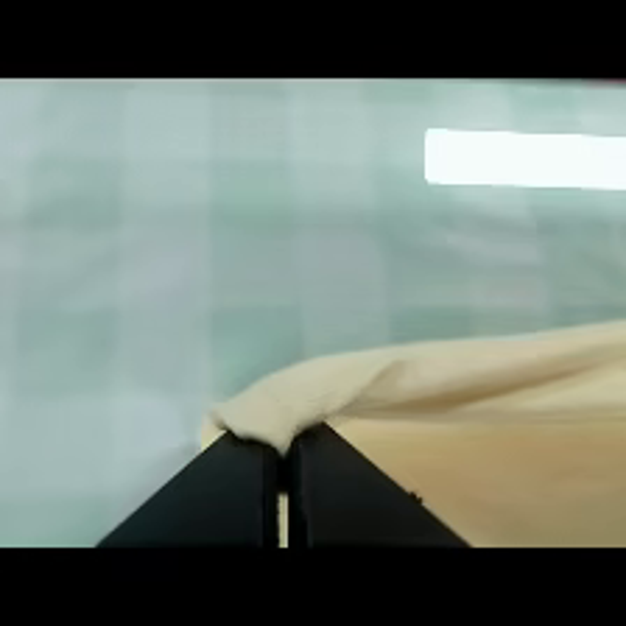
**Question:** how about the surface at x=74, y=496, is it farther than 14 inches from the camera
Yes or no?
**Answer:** No.

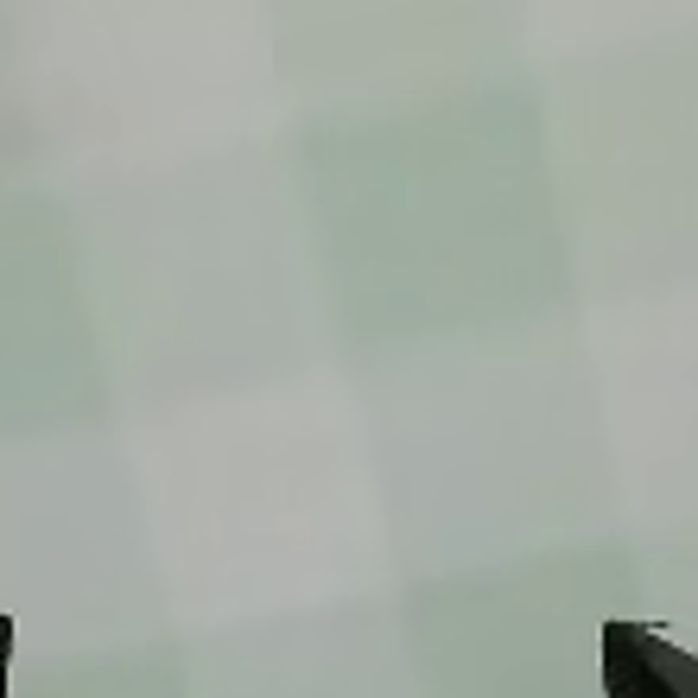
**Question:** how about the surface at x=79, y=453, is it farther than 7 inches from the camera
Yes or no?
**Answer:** Yes.

